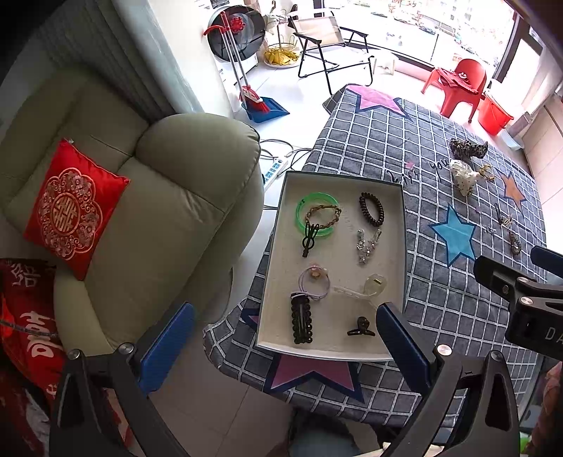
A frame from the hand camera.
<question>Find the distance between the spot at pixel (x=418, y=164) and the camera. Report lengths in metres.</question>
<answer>0.387 m</answer>
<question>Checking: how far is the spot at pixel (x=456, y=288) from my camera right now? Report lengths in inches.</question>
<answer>11.7 in</answer>
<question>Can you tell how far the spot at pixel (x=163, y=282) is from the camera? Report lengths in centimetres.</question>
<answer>49.4 cm</answer>
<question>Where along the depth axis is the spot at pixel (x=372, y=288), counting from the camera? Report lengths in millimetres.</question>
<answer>316 mm</answer>
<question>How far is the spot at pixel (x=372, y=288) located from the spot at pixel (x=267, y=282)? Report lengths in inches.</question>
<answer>6.4 in</answer>
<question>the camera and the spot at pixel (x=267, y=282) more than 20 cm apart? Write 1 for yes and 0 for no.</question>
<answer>1</answer>
